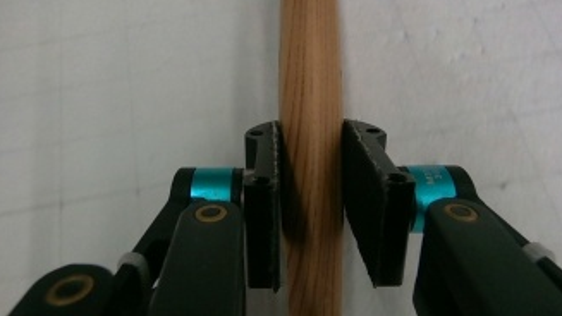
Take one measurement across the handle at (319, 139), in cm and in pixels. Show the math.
Physical size ≈ 1.3 cm
Endpoints: (284, 139), (339, 139)
Size in pixels = 339 - 284 = 55 px
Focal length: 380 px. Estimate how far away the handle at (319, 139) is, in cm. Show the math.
Distance from the camera = focal length * physical size / size in pixels = 380 * 1.3 / 55 = 9.0 cm
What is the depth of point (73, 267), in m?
0.06
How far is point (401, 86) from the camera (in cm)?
12.1
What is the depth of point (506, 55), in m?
0.12
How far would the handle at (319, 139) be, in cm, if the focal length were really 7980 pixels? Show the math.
Distance from the camera = focal length * physical size / size in pixels = 7980 * 1.3 / 55 = 188.6 cm
